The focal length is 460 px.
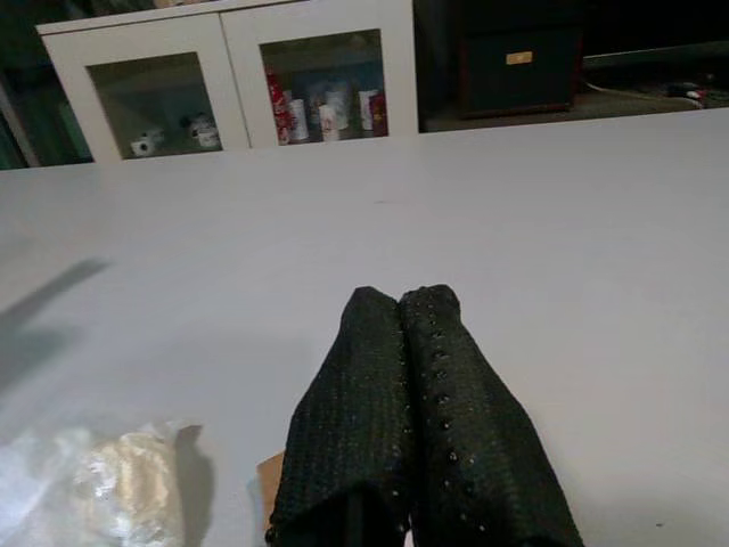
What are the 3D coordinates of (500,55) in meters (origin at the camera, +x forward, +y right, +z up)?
(0.891, 0.261, 0.412)

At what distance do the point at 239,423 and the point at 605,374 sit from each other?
0.15 m

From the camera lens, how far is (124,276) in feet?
1.05

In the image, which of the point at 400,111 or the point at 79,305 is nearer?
the point at 79,305

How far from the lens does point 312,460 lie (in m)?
0.06

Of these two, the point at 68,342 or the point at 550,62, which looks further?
the point at 550,62

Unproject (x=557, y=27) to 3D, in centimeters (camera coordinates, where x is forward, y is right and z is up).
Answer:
(85.5, 35.6, 44.6)

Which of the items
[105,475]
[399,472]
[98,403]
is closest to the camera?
[399,472]

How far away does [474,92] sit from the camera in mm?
935

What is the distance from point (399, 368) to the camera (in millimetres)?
70

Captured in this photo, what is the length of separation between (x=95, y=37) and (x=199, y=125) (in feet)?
0.78

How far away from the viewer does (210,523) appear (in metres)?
0.15

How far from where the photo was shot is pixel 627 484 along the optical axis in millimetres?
153

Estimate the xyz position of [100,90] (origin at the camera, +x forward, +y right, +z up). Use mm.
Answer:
(948, -546, 366)

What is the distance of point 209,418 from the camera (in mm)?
195

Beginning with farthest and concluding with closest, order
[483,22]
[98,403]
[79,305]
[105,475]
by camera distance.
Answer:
[483,22]
[79,305]
[98,403]
[105,475]

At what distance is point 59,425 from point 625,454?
9.00 inches

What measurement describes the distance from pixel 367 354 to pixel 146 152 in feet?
3.68

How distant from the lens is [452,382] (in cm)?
6.6

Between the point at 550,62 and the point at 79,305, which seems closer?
the point at 79,305

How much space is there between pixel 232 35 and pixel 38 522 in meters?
0.90

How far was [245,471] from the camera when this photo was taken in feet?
0.56

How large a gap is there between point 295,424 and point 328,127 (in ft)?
3.23
